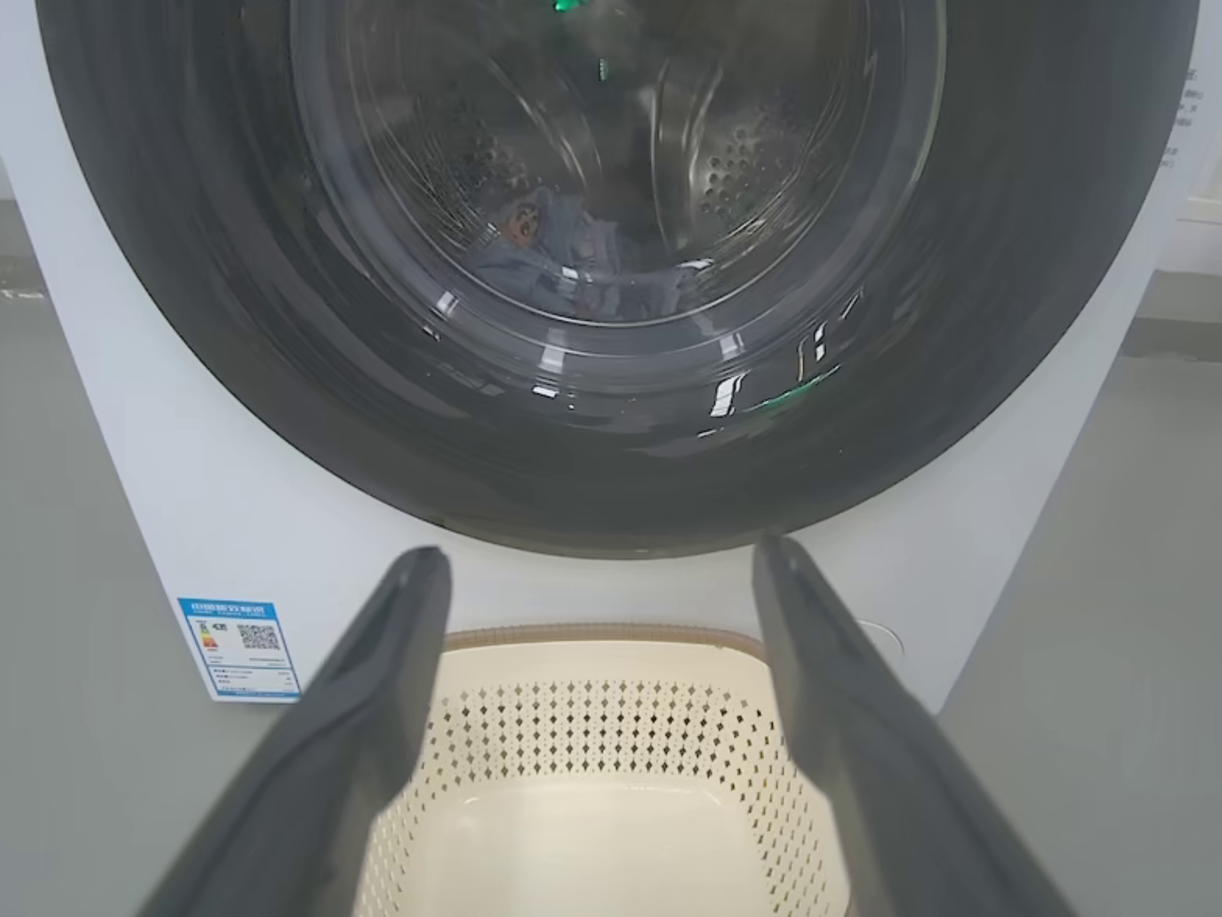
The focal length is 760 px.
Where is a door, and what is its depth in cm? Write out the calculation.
Location: (172, 273)
Edge pixels: (105, 219), (1130, 219)
Size in pixels = 1130 - 105 = 1025 px
True size ≈ 45.6 cm
Depth = focal length × true size / size in pixels = 760 × 45.6 / 1025 = 33.8 cm
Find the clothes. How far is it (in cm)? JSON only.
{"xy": [577, 264], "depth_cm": 42.4}
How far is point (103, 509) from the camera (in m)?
0.737
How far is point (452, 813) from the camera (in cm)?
51.7
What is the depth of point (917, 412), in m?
0.383
